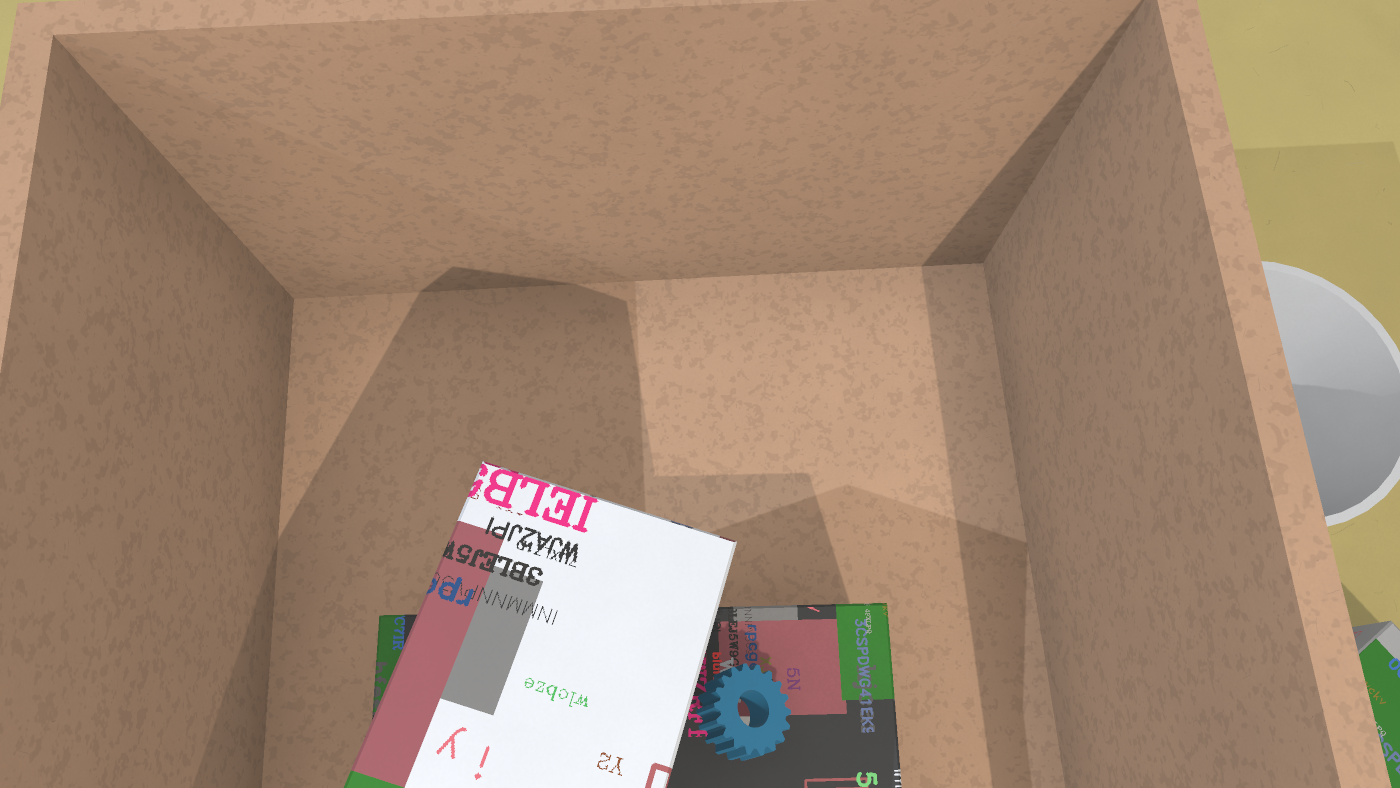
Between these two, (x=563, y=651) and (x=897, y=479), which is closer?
(x=563, y=651)

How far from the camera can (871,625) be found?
32.0cm

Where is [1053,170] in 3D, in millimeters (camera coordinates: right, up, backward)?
(117, 74, -346)

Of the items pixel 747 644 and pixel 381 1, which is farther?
pixel 747 644

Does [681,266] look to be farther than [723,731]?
Yes

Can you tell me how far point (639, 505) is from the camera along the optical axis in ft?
1.30

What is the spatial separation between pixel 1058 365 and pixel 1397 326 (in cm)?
17.9

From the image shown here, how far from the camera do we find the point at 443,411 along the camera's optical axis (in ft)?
1.34

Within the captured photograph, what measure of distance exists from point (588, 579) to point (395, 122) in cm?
14.9

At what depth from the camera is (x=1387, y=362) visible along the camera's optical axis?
339 mm

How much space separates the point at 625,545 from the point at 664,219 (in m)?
0.15

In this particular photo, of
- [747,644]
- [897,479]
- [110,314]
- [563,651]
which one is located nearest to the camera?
[563,651]

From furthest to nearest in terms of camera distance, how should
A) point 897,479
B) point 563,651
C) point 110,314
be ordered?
point 897,479, point 110,314, point 563,651

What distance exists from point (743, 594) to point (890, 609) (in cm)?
5.4

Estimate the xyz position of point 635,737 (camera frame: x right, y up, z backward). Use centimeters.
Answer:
(-1.5, -7.9, -24.0)

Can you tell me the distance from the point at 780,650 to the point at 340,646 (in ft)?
0.55

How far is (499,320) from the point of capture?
41.9cm

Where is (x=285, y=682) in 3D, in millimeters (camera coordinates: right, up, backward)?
(-149, -103, -375)

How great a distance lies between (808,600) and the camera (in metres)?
0.39

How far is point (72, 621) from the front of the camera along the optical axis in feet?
0.84

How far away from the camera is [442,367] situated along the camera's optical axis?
1.355ft

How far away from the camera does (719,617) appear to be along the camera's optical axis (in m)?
0.32

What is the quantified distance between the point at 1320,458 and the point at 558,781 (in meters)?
0.28
